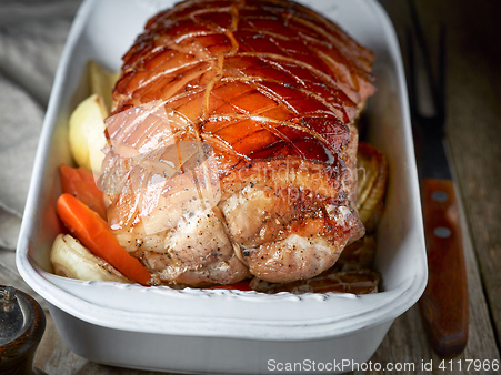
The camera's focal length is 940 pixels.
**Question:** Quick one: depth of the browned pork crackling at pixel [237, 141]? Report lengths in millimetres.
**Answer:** 513

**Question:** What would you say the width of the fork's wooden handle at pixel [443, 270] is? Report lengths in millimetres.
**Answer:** 22

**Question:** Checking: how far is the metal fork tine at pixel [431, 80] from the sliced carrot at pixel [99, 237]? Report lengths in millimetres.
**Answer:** 323

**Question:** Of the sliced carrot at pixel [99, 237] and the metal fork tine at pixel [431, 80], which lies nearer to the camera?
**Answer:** sliced carrot

